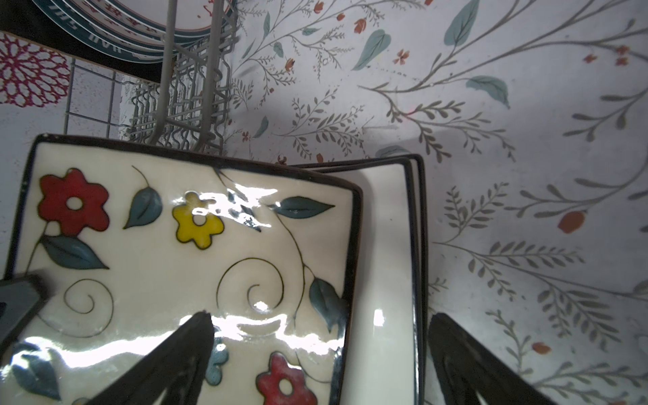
From the fingertips, the distance to the plate at (192, 232) comes to 10 centimeters.
To be in line with the dish rack at (196, 75), the fingertips should slide 18 centimeters to the left.
In the gripper's forward direction, the gap from the tips to the dish rack at (196, 75) measures 31 centimeters.
